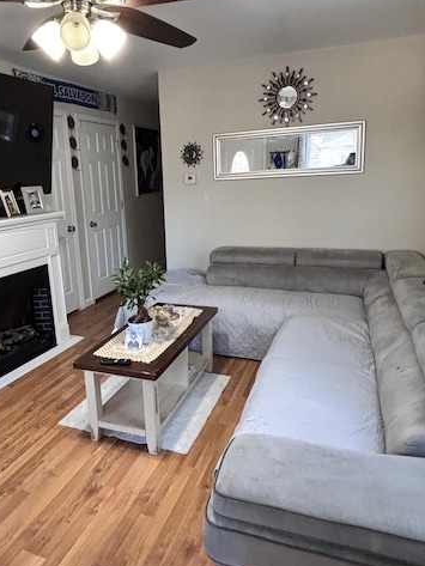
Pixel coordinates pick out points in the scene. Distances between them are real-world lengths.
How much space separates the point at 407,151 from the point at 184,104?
1987mm

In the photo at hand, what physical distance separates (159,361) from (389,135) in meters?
2.73

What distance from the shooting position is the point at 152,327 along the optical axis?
2313 millimetres

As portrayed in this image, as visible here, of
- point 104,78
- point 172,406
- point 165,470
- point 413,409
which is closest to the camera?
point 413,409

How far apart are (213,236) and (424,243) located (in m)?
1.83

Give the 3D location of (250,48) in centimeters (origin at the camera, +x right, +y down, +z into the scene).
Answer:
(29, -188, 321)

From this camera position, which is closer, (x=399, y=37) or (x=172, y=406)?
(x=172, y=406)

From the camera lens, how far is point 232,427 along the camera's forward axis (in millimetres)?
2306

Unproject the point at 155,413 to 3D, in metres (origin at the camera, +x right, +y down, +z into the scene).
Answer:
(-0.30, 0.65, 2.05)

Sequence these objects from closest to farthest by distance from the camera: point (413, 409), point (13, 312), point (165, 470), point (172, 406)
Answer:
point (413, 409)
point (165, 470)
point (172, 406)
point (13, 312)

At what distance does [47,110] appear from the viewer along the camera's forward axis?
120 inches

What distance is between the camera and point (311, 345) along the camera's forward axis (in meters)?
2.33

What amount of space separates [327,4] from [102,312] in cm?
327

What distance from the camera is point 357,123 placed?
347cm

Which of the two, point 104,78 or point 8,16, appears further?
point 104,78

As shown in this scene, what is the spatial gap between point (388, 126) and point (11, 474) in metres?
3.61

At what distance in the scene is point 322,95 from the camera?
3.49 metres

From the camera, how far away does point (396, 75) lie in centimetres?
333

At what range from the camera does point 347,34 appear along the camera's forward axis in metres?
3.04

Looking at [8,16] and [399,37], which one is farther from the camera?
[399,37]

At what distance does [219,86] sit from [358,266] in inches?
79.8

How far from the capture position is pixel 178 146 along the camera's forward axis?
12.9 ft

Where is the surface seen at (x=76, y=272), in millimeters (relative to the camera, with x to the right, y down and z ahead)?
(-1467, -122, 4190)
